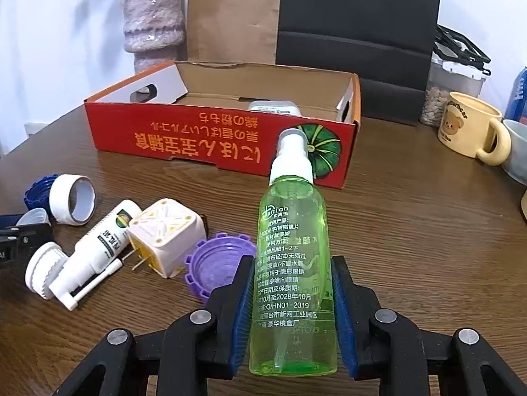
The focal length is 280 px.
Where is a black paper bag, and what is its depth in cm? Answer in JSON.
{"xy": [359, 2], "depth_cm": 35.5}
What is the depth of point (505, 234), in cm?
22.9
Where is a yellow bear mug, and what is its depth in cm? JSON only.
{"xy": [471, 126], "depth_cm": 34.1}
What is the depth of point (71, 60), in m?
0.60
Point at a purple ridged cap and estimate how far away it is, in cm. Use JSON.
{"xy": [214, 261], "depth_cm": 16.8}
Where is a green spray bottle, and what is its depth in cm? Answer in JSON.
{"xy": [293, 324], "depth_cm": 8.5}
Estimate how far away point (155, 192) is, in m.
0.25
